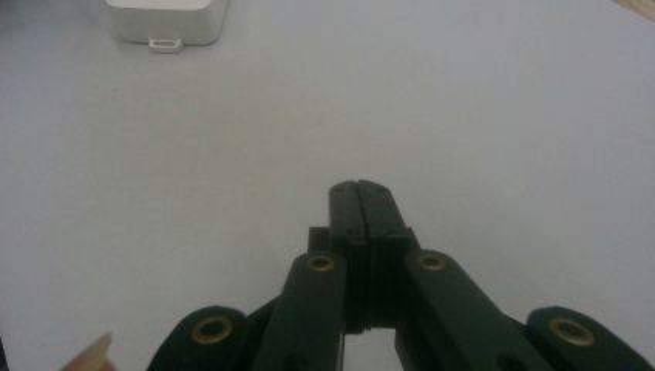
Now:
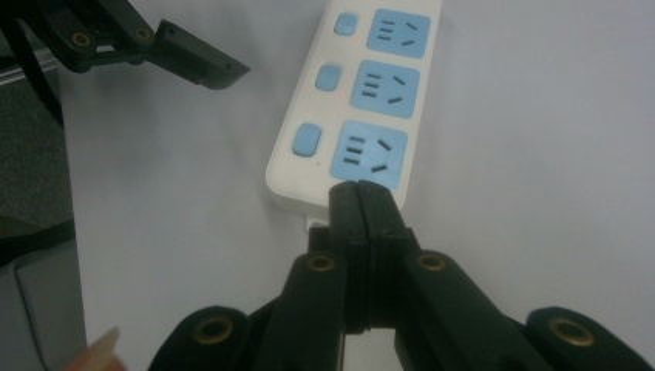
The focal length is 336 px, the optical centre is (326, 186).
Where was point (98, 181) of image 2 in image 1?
out of view
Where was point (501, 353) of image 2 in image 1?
on the gripper
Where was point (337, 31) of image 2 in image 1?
out of view
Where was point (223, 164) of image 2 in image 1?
[79, 26]
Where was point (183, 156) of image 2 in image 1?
[42, 25]
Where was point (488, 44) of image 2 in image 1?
out of view
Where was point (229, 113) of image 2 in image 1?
[83, 0]
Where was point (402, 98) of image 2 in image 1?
out of view
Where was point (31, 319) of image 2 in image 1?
out of view
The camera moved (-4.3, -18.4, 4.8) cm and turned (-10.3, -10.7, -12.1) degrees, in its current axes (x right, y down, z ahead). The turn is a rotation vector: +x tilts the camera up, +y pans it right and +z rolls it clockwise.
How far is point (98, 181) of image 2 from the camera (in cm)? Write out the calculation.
In image 1: out of view, so can't triangulate
Depth by eye ≈ 20.0 cm
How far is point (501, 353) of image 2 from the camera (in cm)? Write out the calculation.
In image 1: it moves with the camera, so can't triangulate
Depth by eye ≈ 4.9 cm
